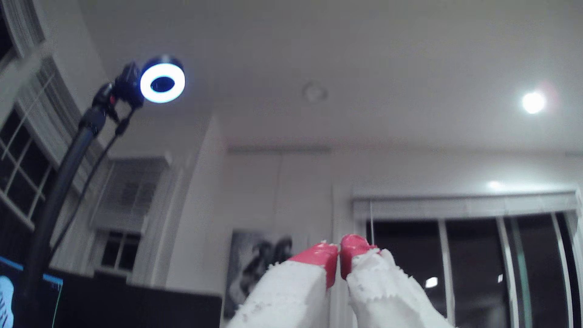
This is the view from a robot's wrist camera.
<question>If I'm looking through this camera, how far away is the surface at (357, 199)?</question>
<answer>~237.8cm.</answer>
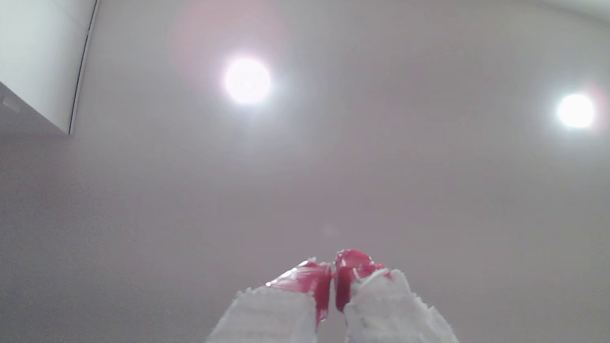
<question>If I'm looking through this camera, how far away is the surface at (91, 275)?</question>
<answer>~133.2cm.</answer>
